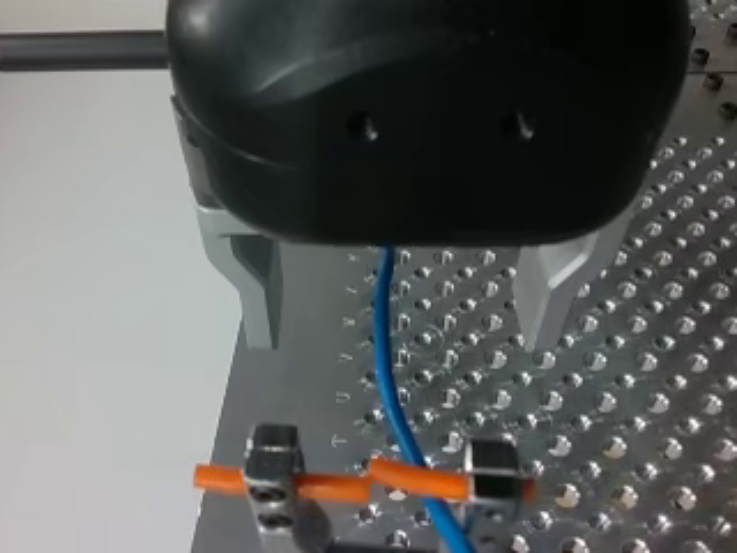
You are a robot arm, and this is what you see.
What's the camera's distance to the spot at pixel (726, 210), in centimeters?
=> 35.0
What's the camera's distance to the spot at pixel (196, 307), in centimeters?
=> 32.7
What's the camera's distance to the spot at pixel (26, 466), in centimeters?
=> 27.3
What's the camera's distance to the spot at pixel (353, 413), in centimeters?
=> 27.7
What's the camera's distance to the spot at pixel (436, 369), in centimeters?
=> 29.0
What's the camera's distance to the spot at pixel (155, 173), in centimeters?
=> 40.4
What's the range from the camera to the spot at pixel (44, 496), in centimeters?
=> 26.3
